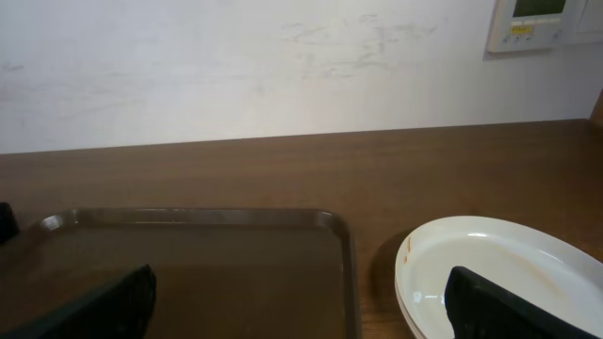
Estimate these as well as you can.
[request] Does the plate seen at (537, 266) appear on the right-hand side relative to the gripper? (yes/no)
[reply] Yes
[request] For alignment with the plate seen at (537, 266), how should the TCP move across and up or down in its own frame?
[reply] Right by 23.1 centimeters and down by 13.8 centimeters.
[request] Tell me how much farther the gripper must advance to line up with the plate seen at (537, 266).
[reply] About 15.8 centimeters.
